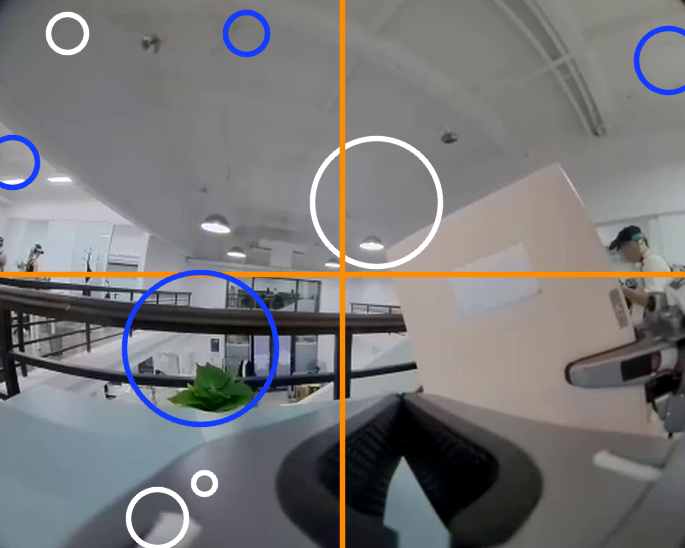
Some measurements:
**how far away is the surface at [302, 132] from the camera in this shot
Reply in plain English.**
About 3.02 m from the camera.

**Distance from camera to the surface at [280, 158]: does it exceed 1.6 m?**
yes

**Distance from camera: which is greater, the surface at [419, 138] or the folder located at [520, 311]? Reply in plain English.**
The surface at [419, 138] sits farther back.

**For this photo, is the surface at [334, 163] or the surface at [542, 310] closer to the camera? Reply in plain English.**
The nearer one is the surface at [542, 310].

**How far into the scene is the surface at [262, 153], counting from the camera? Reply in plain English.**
It's roughly 3.37 m from the lens.

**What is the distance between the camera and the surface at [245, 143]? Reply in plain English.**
3.14 m or so.

